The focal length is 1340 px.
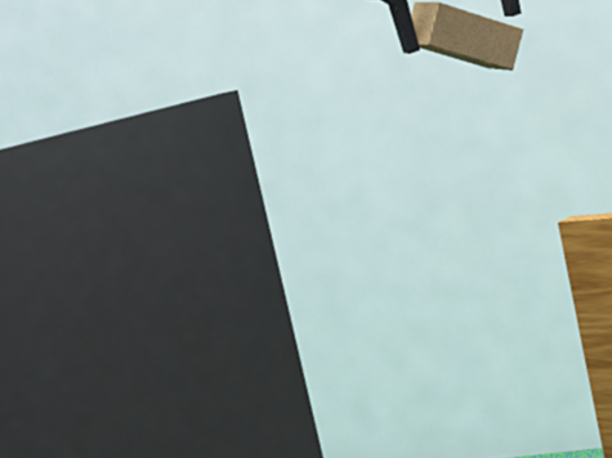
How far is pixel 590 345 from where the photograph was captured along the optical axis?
1034 mm

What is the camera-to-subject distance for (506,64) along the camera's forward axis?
37.47 inches

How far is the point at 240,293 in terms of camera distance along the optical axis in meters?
1.03

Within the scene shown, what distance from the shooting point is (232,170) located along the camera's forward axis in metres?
1.03

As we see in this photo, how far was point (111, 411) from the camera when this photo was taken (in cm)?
93.9
